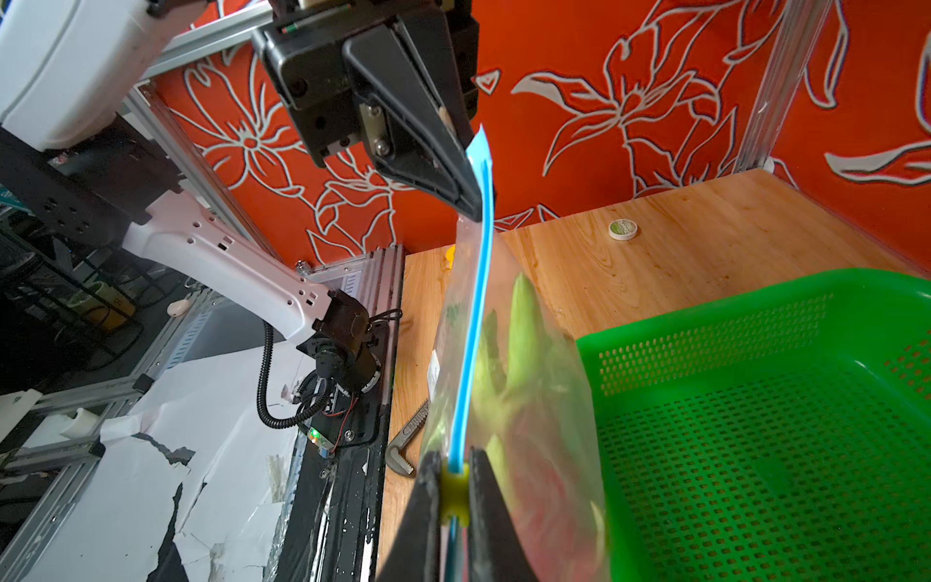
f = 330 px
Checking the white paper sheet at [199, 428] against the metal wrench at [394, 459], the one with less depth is the metal wrench.
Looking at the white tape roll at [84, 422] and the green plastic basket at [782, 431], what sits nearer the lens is the green plastic basket.
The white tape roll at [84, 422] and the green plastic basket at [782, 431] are 106.9 cm apart.
